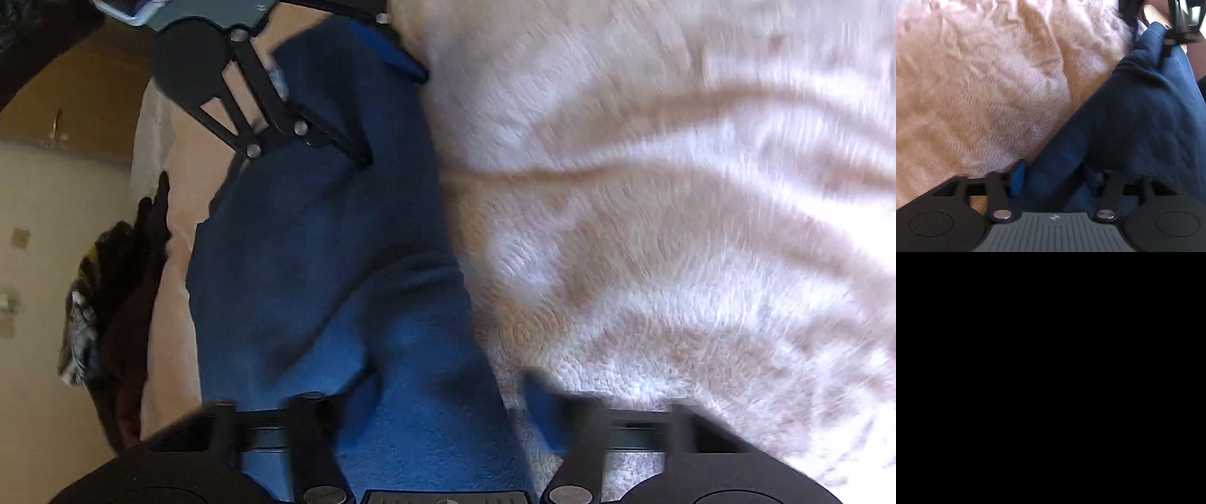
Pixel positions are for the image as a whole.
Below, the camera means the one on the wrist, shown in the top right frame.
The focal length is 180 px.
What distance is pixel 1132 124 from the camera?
14.2 cm

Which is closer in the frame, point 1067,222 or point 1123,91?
point 1067,222

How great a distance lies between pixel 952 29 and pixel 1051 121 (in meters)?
0.148

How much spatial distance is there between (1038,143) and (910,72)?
6.00 inches

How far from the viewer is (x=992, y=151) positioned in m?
0.150

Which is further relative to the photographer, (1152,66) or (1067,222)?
(1152,66)

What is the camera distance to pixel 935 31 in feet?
0.466

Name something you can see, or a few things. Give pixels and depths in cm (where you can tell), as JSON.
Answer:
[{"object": "dark blue garment", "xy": [1140, 121], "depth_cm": 14.1}, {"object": "pink bedspread", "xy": [975, 69]}]

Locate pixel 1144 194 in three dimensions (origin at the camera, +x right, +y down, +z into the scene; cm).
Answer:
(4.3, 3.2, 6.9)

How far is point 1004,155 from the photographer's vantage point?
0.505 ft

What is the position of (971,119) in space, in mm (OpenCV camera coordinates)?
(-72, -5, 148)

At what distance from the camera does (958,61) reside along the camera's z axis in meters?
0.149

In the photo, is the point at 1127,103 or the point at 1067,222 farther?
the point at 1127,103

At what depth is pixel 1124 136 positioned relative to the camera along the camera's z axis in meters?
0.142

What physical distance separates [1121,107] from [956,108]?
147 millimetres

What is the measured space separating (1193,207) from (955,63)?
0.206m

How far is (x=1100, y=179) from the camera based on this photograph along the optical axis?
9.5cm

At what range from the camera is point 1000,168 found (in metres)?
0.150
